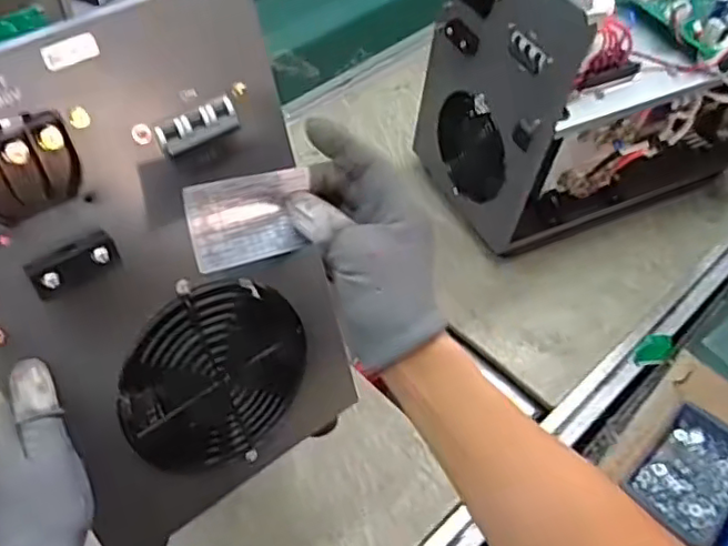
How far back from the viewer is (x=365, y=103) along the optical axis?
1159 mm

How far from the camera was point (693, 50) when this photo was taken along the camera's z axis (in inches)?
33.75

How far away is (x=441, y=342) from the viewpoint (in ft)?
1.287

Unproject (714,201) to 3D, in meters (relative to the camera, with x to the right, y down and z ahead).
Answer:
(0.538, -0.111, 1.083)

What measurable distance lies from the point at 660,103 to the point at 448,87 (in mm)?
265

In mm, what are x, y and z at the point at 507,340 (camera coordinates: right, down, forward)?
(185, 88, 886)

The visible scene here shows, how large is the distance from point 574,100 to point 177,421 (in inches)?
23.24

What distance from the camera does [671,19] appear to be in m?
0.871

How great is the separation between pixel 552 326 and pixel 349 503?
1.207ft

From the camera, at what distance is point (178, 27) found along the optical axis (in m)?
0.369

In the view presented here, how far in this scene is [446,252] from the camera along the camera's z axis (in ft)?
3.045

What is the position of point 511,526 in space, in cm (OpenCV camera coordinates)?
(8.4, 14.7, 39.2)

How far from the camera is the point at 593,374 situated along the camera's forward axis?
859 mm

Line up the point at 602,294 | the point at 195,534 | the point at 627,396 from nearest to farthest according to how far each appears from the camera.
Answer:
the point at 195,534
the point at 627,396
the point at 602,294

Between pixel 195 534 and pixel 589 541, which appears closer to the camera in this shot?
pixel 589 541

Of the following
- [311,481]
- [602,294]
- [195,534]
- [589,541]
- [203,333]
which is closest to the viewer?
[589,541]

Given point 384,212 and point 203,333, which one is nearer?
point 384,212

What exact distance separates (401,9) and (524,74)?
0.679m

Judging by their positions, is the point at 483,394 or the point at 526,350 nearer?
the point at 483,394

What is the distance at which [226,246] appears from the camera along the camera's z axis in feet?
1.260

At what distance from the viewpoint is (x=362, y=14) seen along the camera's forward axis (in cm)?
132.8

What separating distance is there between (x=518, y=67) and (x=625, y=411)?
16.67 inches

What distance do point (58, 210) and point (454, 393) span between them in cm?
25.1
